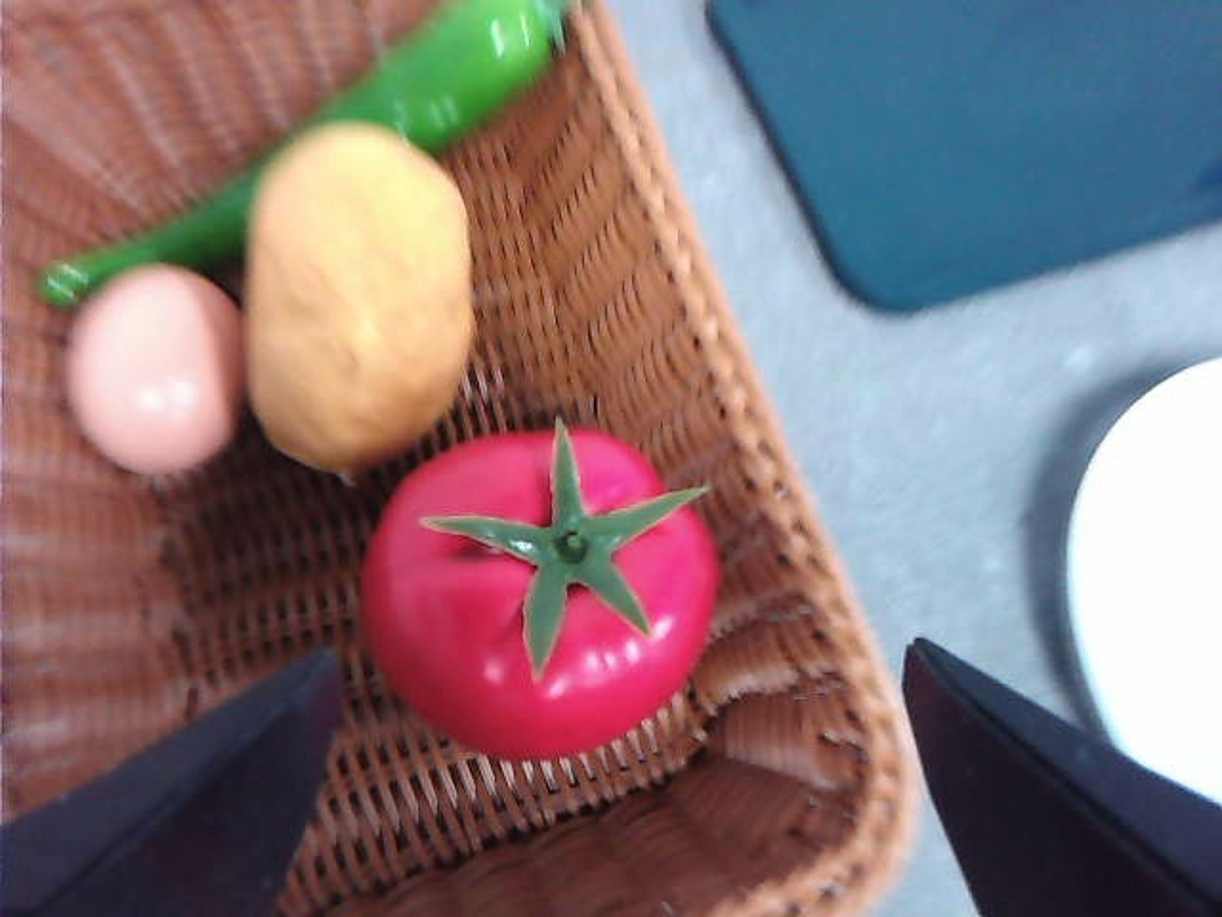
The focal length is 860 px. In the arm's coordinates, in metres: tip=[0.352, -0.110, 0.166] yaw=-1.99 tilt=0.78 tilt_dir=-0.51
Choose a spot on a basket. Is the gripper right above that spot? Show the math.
Basket: at (757, 797)
Going straight down, the gripper lands at: (604, 730)
Error right in the picture ≈ 0.039 m
Error up in the picture ≈ -0.012 m
Picture right, in the arm's axes = (cos(yaw), sin(yaw)) = (cos(-1.99), sin(-1.99)) = (-0.407, -0.913)
Picture up, in the arm's axes = (-sin(yaw), cos(yaw)) = (0.913, -0.407)
Move = error right × picture right + error up × picture up = 0.039 × (-0.407, -0.913) + (-0.012) × (0.913, -0.407) = (-0.027, -0.031) m
Target = tip + move = (0.352, -0.110) + (-0.027, -0.031) = (0.325, -0.141) m
Length of the move = √((-0.027)² + (-0.031)²) = 0.041 m
Lined up (within 0.02 m)? 0.041 ≥ 0.02, so no
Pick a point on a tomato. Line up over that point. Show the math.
Tomato: at (541, 591)
Going straight down, the gripper lands at: (604, 730)
Error right in the picture ≈ -0.014 m
Error up in the picture ≈ 0.027 m
Picture right, in the arm's axes = (cos(yaw), sin(yaw)) = (cos(-1.99), sin(-1.99)) = (-0.407, -0.913)
Picture up, in the arm's axes = (-sin(yaw), cos(yaw)) = (0.913, -0.407)
Move = error right × picture right + error up × picture up = -0.014 × (-0.407, -0.913) + 0.027 × (0.913, -0.407) = (0.030, 0.002) m
Target = tip + move = (0.352, -0.110) + (0.030, 0.002) = (0.382, -0.108) m
Length of the move = √(0.030² + 0.002²) = 0.030 m
Lined up before the move (within 0.02 m)? 0.030 ≥ 0.02, so no
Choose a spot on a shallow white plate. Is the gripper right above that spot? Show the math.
Shallow white plate: at (1148, 507)
Going straight down, the gripper lands at: (604, 730)
Error right in the picture ≈ 0.187 m
Error up in the picture ≈ 0.080 m
Picture right, in the arm's axes = (cos(yaw), sin(yaw)) = (cos(-1.99), sin(-1.99)) = (-0.407, -0.913)
Picture up, in the arm's axes = (-sin(yaw), cos(yaw)) = (0.913, -0.407)
Move = error right × picture right + error up × picture up = 0.187 × (-0.407, -0.913) + 0.080 × (0.913, -0.407) = (-0.003, -0.203) m
Target = tip + move = (0.352, -0.110) + (-0.003, -0.203) = (0.349, -0.313) m
Length of the move = √((-0.003)² + (-0.203)²) = 0.203 m
Lined up (within 0.02 m)? 0.203 ≥ 0.02, so no
